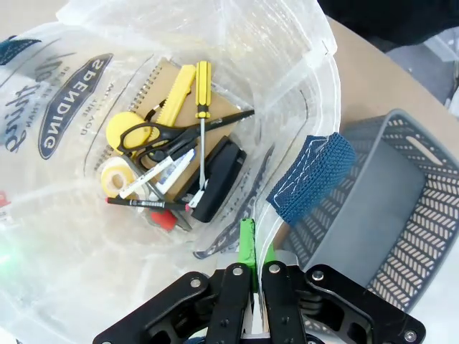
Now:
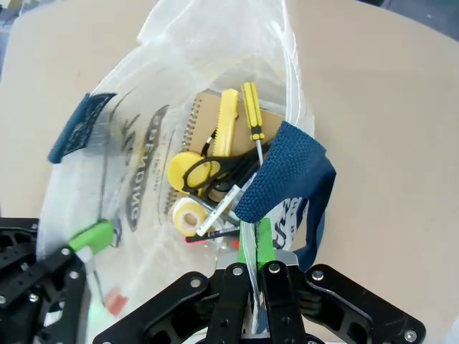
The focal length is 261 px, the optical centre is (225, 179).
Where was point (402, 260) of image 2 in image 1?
hidden
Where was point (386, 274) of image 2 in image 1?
hidden
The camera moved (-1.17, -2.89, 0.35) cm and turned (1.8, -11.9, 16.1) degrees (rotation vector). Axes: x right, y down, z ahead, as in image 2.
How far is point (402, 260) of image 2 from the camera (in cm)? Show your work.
Same point in image 1: hidden, so can't triangulate
Estimated depth ≈ 35.2 cm
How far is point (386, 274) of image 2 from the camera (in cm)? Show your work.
Same point in image 1: hidden, so can't triangulate
Estimated depth ≈ 36.1 cm
